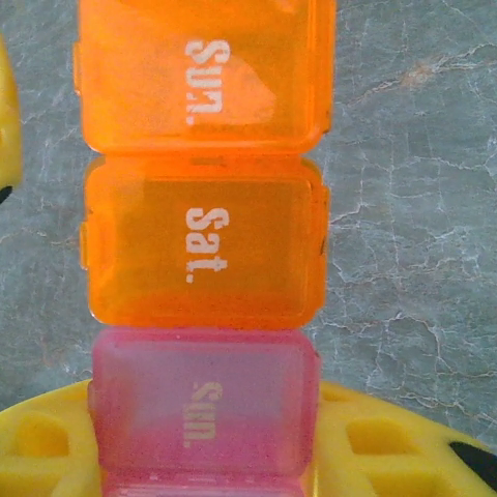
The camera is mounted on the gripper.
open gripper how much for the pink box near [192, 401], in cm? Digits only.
2.4
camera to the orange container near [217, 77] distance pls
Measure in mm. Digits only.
63
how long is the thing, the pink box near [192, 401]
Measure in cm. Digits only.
3.9
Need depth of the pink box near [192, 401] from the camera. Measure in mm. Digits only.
68
